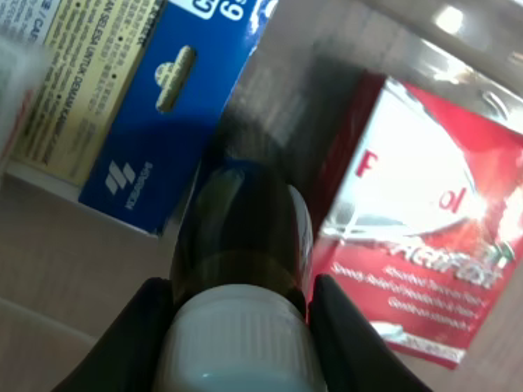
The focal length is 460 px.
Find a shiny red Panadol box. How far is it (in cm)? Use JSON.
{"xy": [439, 189], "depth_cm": 14.2}
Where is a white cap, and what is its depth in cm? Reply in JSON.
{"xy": [238, 340], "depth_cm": 6.7}
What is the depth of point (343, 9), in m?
0.165
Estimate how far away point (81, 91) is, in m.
0.139
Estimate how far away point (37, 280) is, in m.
0.189
